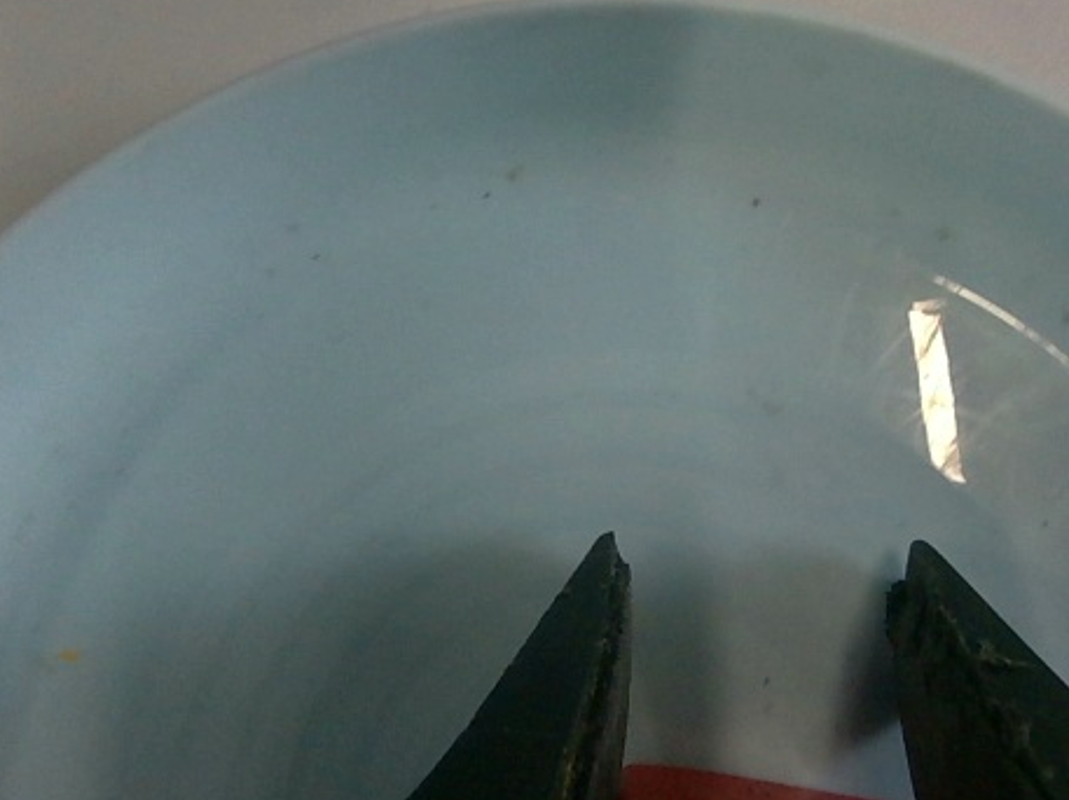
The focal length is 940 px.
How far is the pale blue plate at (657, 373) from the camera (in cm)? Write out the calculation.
Actual size: about 8.4 cm
Endpoints: (657, 8), (657, 761)
Apparent size = 761 - 8 = 753 px
Depth = focal length * actual size / apparent size = 940 * 8.4 / 753 = 10.5 cm
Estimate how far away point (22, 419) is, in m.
0.10
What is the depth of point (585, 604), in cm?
8.4
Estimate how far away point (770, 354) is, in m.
0.11
